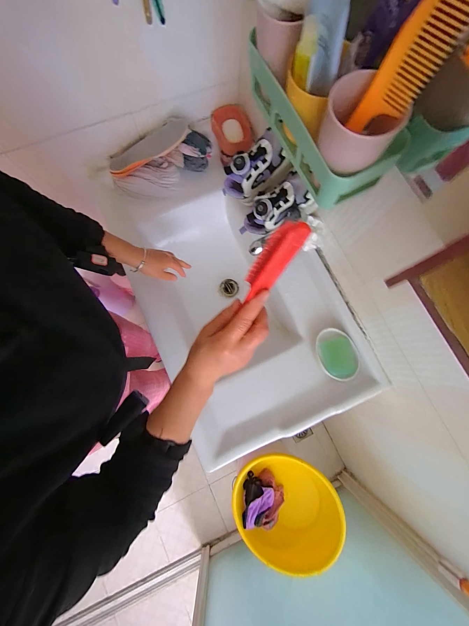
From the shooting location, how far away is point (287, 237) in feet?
0.74

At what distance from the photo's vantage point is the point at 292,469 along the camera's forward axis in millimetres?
981

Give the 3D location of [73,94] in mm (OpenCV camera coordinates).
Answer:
(-349, -471, 522)

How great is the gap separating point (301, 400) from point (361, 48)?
1.918ft

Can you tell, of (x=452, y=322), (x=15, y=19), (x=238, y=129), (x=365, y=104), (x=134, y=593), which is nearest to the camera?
(x=452, y=322)

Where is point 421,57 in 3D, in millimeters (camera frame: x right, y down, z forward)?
(172, -235, 222)

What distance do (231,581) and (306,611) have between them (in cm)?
38.7

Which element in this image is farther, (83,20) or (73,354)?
(83,20)

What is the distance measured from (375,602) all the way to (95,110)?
174.6 centimetres

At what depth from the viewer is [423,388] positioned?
1.524ft

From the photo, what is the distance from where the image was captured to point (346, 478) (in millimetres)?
1143

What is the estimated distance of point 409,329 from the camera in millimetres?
428

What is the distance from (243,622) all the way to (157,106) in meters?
1.82

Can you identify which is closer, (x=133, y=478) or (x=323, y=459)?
(x=133, y=478)

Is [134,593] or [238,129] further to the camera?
[134,593]

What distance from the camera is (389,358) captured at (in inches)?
20.58

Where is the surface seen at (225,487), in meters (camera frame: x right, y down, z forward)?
(-0.042, 0.859, 1.188)

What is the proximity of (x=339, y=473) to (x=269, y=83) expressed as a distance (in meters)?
1.49

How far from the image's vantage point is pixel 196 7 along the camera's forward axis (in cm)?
47.9

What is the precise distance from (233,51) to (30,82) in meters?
0.43

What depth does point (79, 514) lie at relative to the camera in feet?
0.77

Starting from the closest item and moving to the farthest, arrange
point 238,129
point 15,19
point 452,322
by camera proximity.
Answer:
point 452,322
point 15,19
point 238,129

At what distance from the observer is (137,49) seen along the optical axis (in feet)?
1.58
